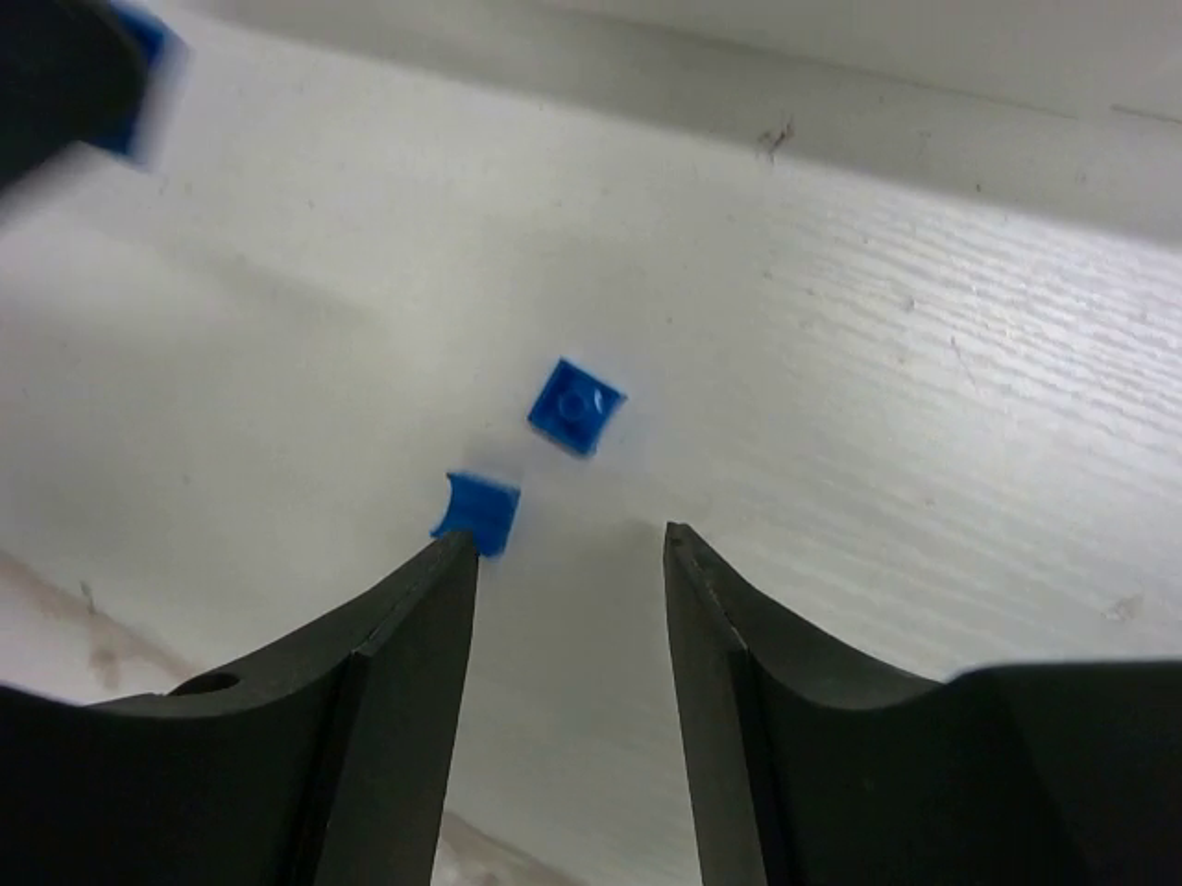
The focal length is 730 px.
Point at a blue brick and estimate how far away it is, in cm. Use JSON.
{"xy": [573, 410], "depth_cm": 16.1}
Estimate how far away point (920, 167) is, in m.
0.149
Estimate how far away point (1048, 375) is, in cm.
14.5
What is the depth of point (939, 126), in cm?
14.8
